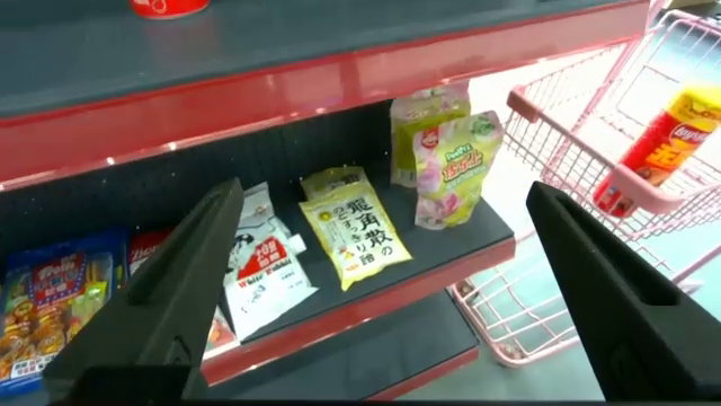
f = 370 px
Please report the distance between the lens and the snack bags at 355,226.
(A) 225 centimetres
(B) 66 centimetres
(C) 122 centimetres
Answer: (B) 66 centimetres
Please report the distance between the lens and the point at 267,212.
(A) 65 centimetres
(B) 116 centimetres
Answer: (A) 65 centimetres
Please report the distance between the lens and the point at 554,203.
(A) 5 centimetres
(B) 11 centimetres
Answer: (B) 11 centimetres
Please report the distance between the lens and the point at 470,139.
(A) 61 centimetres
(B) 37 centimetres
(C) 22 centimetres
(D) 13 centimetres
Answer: (A) 61 centimetres
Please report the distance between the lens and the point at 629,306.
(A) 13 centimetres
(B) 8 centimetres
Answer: (B) 8 centimetres
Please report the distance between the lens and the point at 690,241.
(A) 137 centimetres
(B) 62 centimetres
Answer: (A) 137 centimetres
